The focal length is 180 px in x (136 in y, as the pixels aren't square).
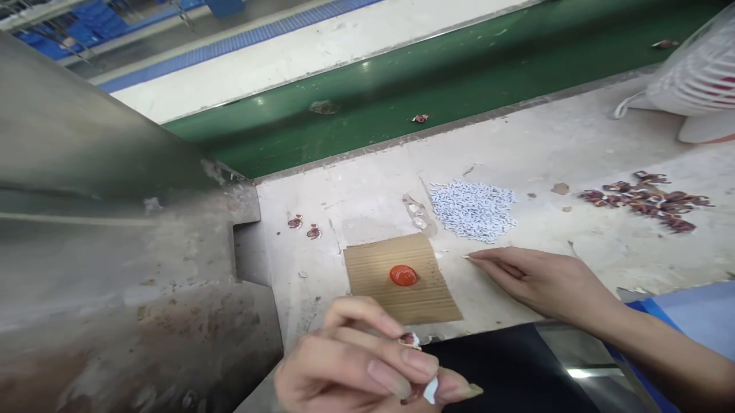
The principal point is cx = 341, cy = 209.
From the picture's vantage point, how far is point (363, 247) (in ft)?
1.003

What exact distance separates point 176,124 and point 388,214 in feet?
2.452

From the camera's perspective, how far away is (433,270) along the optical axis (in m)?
0.272

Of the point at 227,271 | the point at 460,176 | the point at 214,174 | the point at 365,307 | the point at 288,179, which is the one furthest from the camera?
the point at 288,179

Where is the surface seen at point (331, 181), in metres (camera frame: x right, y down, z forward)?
(-0.021, -0.076, 0.372)

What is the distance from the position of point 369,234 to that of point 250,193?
0.253 m

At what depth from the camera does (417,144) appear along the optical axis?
1.208 feet

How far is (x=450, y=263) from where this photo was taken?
277mm

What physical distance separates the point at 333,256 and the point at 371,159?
0.863 ft

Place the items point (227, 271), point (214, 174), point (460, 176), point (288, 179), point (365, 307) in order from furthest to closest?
point (288, 179)
point (460, 176)
point (214, 174)
point (227, 271)
point (365, 307)

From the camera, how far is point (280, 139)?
44.9 centimetres

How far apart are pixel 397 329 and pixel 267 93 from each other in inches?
30.19

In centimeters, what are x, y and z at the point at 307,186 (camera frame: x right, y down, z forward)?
(-7.1, -6.4, 37.6)

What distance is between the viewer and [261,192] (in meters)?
0.391

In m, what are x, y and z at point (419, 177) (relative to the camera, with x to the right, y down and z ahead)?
(0.145, -0.078, 0.339)

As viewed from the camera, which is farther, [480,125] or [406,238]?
[480,125]

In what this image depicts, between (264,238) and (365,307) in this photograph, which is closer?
(365,307)

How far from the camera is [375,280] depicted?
28.0 cm

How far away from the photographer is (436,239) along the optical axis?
292 millimetres

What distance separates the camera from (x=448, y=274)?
0.889 ft

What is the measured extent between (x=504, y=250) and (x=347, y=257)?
21.2cm

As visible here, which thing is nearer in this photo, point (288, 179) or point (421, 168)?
point (421, 168)

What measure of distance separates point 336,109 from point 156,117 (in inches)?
25.85
